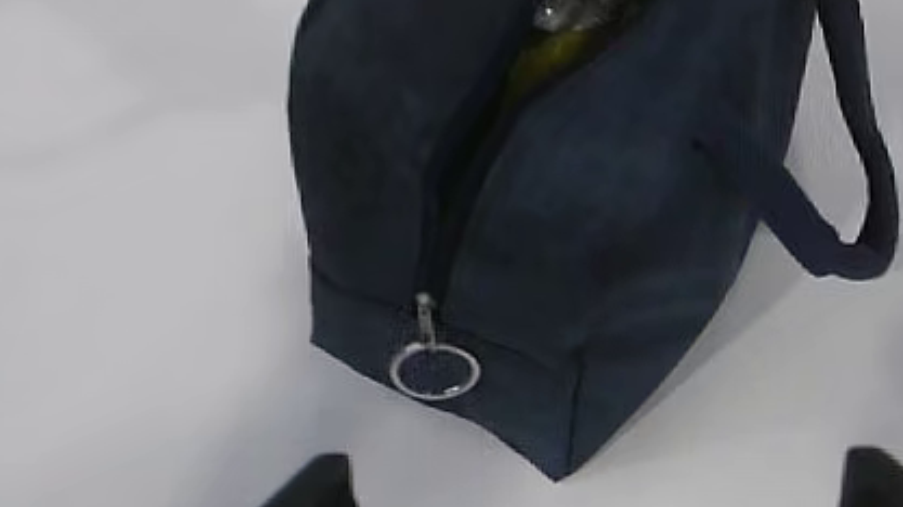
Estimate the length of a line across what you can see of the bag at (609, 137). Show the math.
Real span ≈ 19.7 cm
Opposite edges: (297, 172), (871, 109)
Span in the image = √((871 - 297)² + (172 - 109)²) = 577 px
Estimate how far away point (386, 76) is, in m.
0.29
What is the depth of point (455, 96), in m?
0.29
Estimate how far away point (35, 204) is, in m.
0.56
